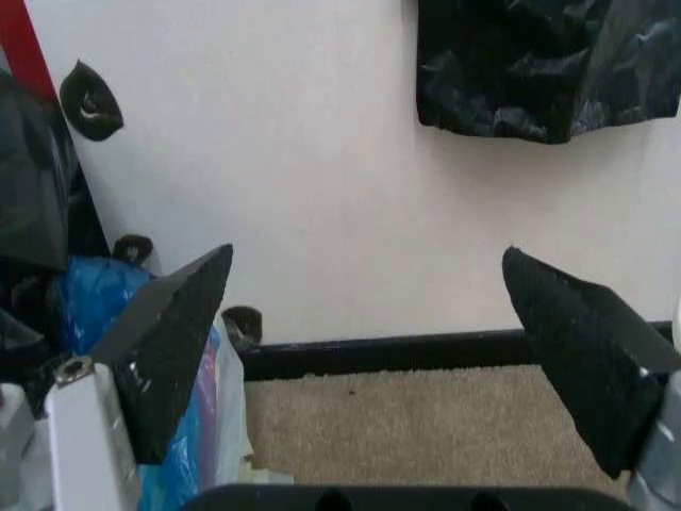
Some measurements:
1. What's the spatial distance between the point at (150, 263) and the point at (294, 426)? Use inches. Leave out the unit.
10.6
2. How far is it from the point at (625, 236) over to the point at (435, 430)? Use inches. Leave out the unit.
13.2
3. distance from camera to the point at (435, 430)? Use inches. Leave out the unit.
19.5
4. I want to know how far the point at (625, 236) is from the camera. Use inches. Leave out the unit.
19.0
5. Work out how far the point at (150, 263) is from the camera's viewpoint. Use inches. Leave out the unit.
19.0
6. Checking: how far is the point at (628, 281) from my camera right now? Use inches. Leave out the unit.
20.1
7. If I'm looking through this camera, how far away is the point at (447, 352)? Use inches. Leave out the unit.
22.0
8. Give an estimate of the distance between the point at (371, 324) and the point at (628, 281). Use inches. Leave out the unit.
15.1
